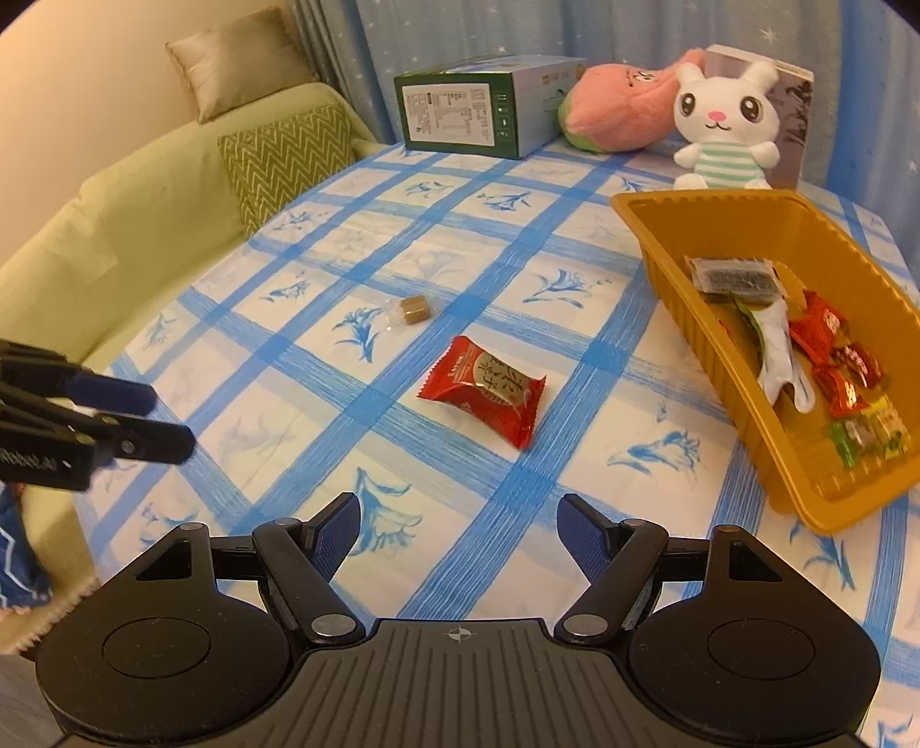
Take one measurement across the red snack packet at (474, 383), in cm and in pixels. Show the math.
Physical size ≈ 6.5 cm
Opposite edges: (436, 363), (535, 414)
Size in the image = √((535 − 436)² + (414 − 363)²) = 111 px
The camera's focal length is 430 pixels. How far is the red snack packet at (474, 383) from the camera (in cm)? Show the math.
Distance = focal length × physical size ÷ size in the image = 430 × 6.5 ÷ 111 = 25.2 cm
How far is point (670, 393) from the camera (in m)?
0.25
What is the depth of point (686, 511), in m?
0.20
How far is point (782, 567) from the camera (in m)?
0.06
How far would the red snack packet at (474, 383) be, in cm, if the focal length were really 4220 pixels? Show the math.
Distance = focal length × physical size ÷ size in the image = 4220 × 6.5 ÷ 111 = 247.1 cm
